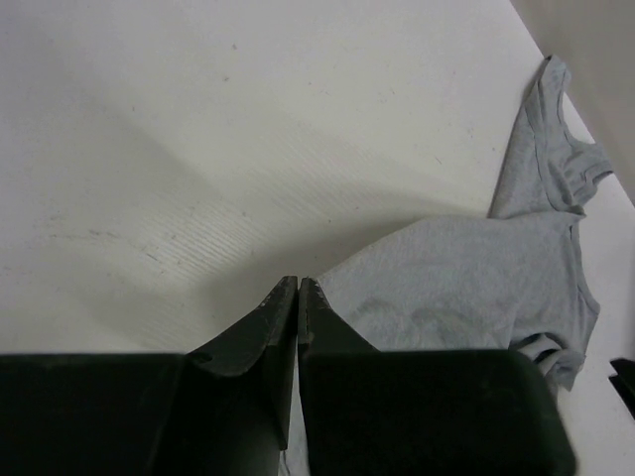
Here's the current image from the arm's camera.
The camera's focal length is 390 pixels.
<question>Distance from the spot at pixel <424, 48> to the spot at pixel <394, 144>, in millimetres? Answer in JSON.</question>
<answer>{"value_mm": 112}</answer>
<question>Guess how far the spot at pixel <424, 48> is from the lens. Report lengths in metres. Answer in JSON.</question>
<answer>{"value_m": 0.362}</answer>
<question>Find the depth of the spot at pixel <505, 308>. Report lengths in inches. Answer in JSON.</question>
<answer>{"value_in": 15.1}</answer>
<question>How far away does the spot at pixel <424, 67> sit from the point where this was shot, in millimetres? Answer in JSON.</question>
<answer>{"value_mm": 359}</answer>
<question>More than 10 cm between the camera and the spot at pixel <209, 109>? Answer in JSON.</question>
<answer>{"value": true}</answer>
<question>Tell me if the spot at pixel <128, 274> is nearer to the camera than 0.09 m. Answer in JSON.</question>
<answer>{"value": false}</answer>
